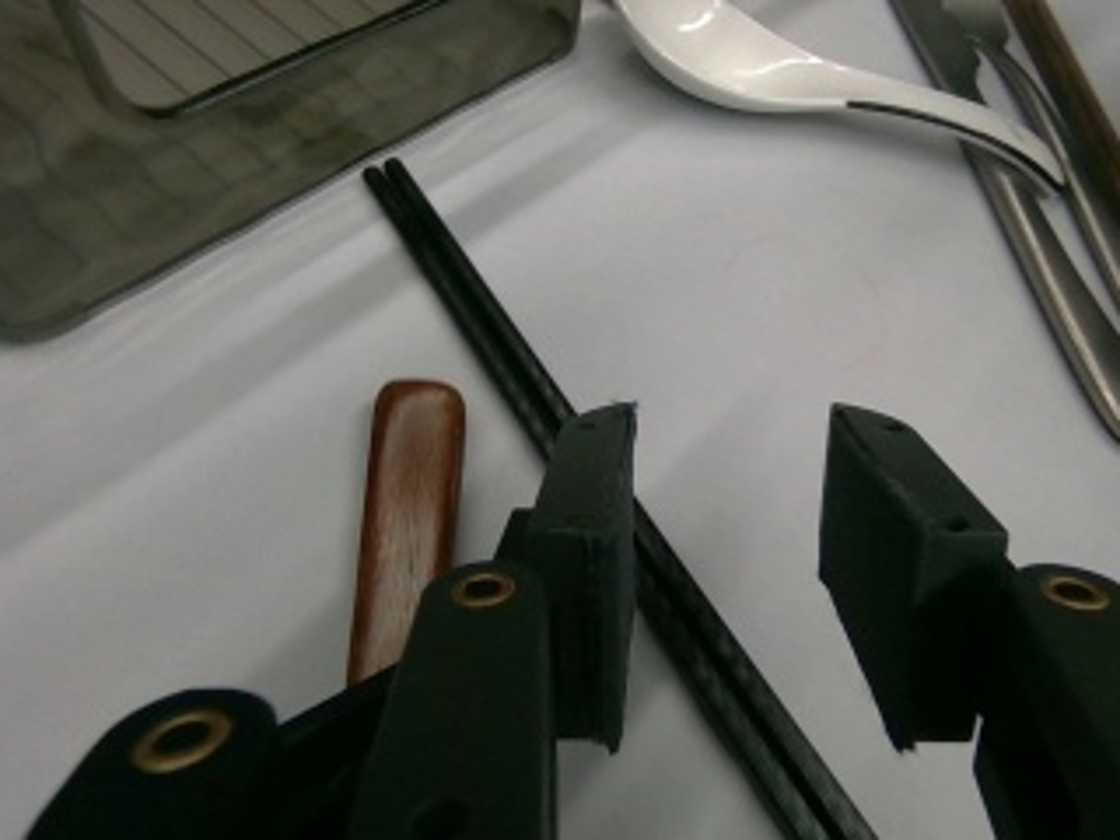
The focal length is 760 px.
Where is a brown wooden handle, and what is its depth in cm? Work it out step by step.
Pixel: (414, 463)
Edge pixels: (361, 528), (452, 537)
Size in the image = sqrt((452 - 361)^2 + (537 - 528)^2) = 91 px
Real size ≈ 1.5 cm
Distance from the camera = focal length * real size / size in the image = 760 * 1.5 / 91 = 12.5 cm
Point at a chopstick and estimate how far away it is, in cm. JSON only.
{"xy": [806, 799], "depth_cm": 12.3}
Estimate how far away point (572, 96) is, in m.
0.193
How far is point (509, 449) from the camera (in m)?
0.143
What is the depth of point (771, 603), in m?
0.140
